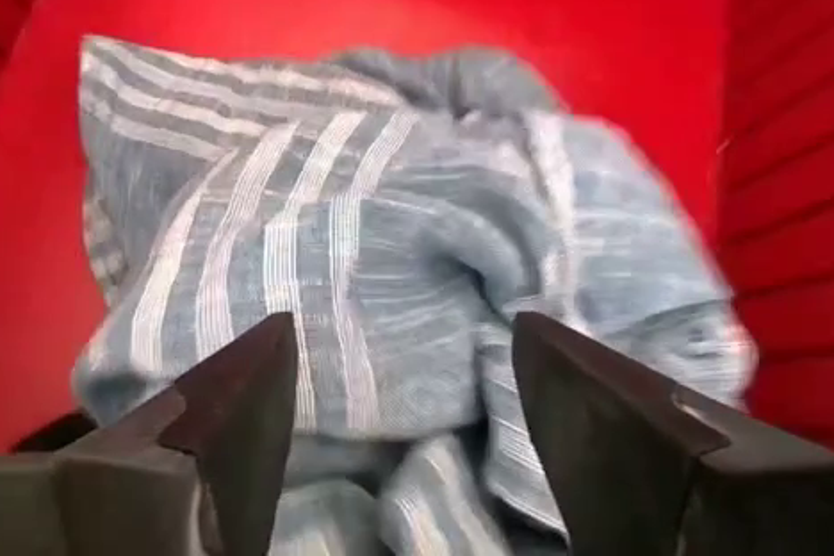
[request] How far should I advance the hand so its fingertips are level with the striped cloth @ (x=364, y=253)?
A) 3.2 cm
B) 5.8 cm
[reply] B
